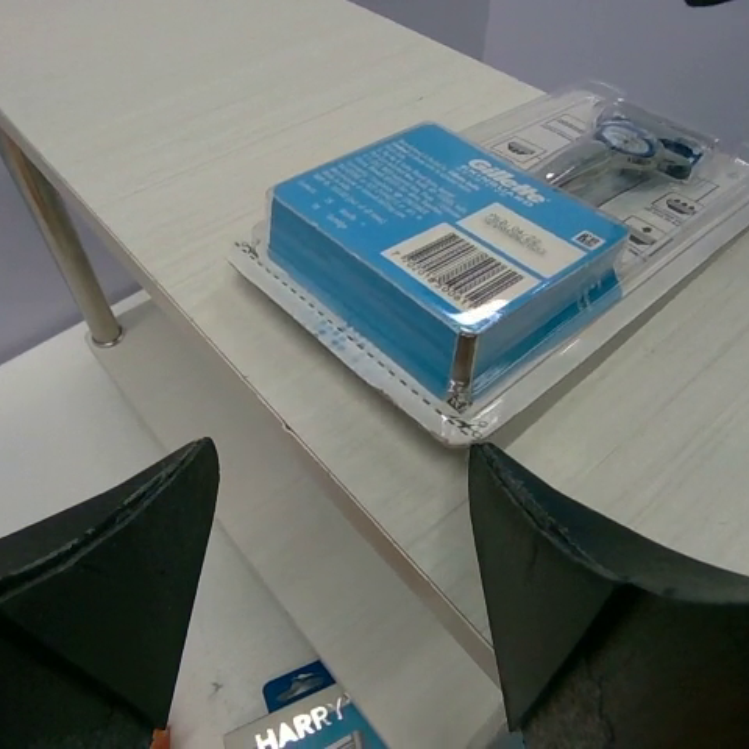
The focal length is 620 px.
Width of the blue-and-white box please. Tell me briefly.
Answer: roughly 8.8 cm
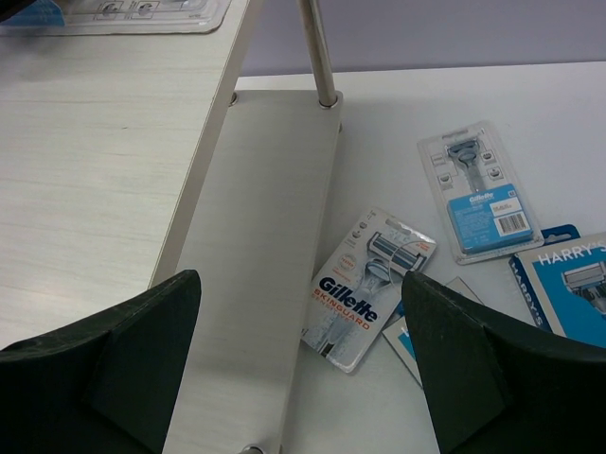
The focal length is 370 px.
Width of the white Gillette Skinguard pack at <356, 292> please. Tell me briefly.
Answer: roughly 10.2 cm
